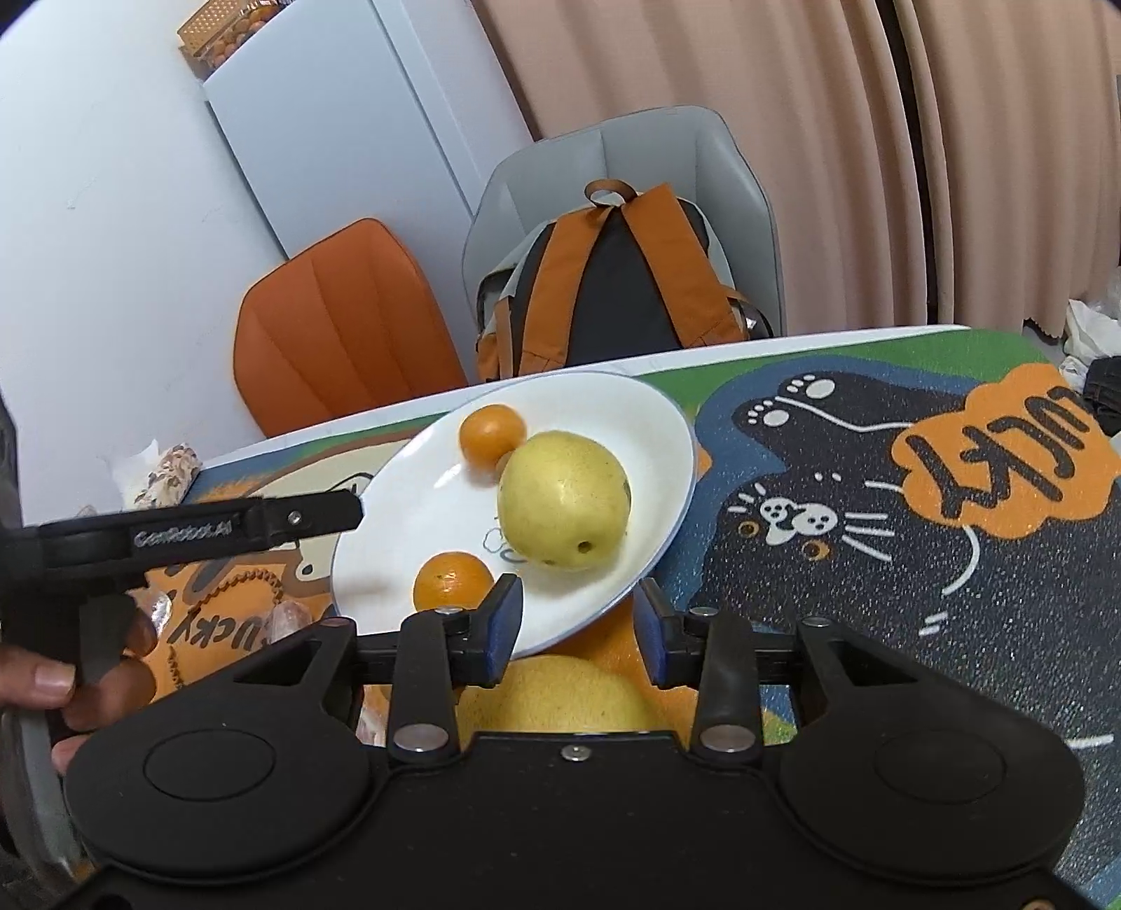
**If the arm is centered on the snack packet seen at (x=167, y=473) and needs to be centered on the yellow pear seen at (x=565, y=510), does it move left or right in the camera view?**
right

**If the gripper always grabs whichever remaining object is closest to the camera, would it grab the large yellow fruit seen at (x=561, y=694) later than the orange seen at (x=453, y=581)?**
no

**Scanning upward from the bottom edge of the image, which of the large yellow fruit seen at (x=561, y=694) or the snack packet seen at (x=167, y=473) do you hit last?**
the snack packet

